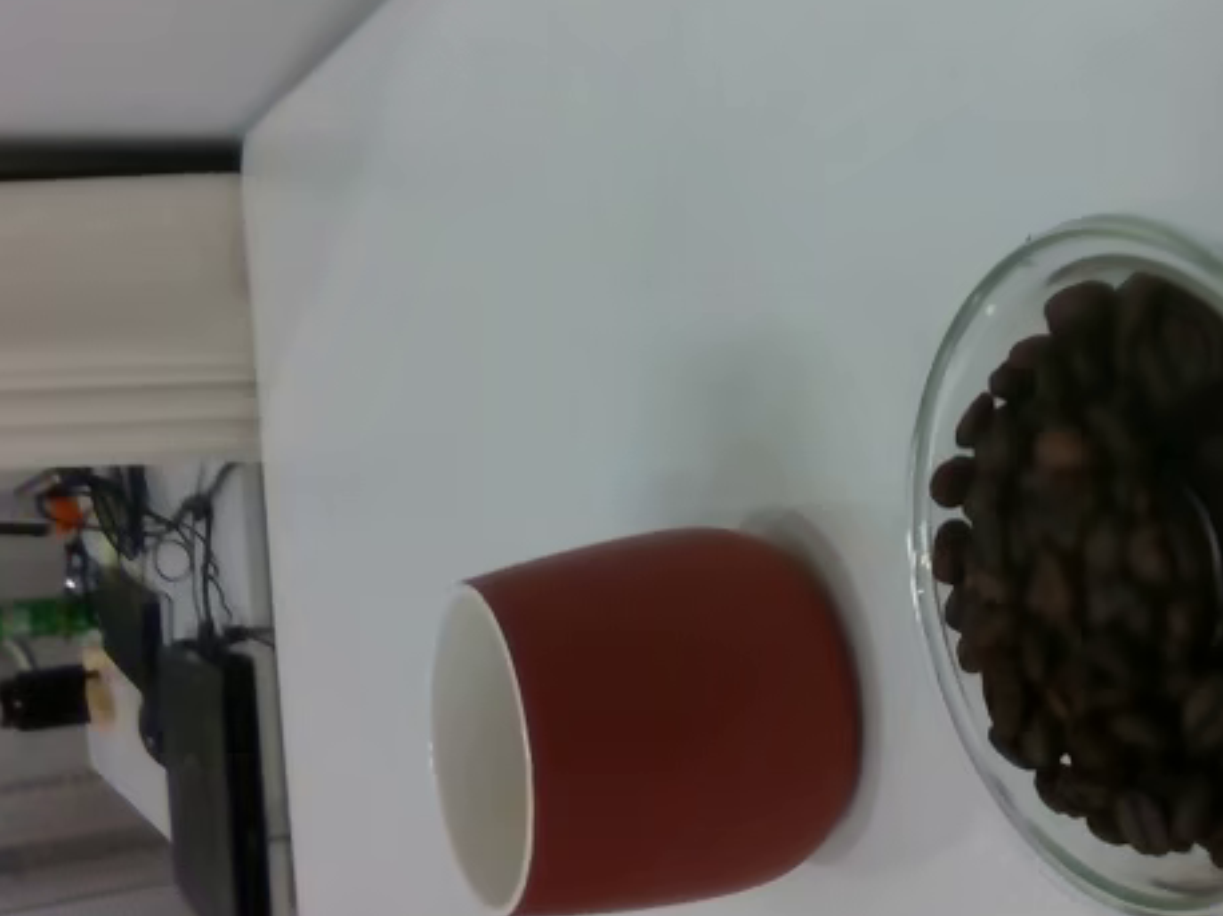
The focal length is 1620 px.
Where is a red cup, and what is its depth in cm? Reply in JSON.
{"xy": [650, 711], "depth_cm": 37.1}
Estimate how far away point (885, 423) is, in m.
0.389
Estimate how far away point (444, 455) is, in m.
0.679
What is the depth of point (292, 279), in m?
0.886
